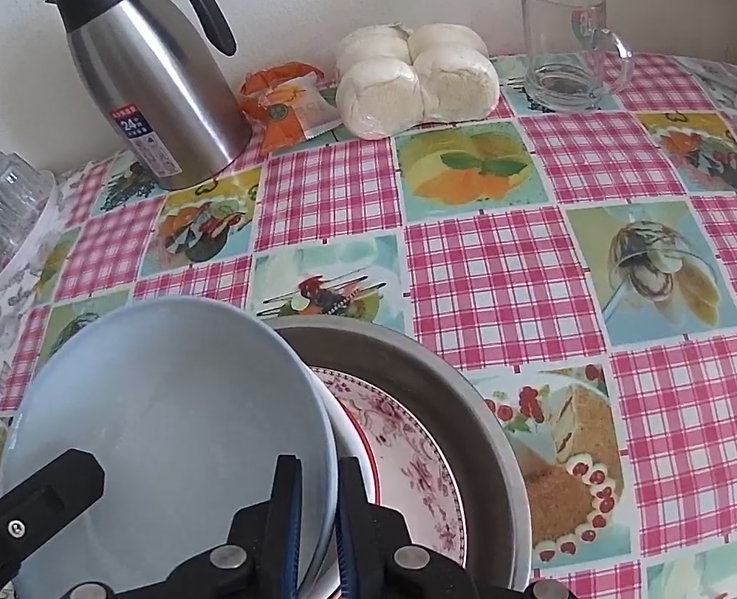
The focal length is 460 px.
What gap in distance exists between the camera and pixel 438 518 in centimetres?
18.7

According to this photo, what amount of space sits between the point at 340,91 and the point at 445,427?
0.310 metres

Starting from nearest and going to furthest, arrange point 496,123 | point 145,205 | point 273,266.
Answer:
point 273,266 → point 496,123 → point 145,205

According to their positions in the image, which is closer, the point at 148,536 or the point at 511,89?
the point at 148,536

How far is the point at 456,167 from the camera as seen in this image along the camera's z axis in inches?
14.44

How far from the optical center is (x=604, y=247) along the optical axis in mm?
298

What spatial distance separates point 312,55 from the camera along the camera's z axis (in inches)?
19.82

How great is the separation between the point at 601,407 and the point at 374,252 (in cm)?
19.3

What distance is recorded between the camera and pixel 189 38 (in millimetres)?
362

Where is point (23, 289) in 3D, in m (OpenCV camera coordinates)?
(-0.422, -0.024, 0.442)

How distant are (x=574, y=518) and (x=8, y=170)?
736mm

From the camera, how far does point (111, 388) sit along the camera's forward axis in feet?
0.460

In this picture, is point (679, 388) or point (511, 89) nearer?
point (679, 388)

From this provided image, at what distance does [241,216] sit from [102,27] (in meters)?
0.231

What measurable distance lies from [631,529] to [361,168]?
343 mm

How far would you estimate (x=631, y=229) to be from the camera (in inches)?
11.86

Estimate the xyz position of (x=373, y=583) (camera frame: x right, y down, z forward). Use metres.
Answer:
(0.002, 0.050, 0.070)

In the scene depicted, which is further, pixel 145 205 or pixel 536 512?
pixel 145 205

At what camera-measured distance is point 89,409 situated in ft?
0.447

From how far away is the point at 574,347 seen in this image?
264 millimetres

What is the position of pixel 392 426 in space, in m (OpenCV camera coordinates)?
(0.012, 0.061, 0.212)

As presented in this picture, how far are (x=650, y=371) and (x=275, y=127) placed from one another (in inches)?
14.86

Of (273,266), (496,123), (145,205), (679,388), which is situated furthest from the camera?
(145,205)
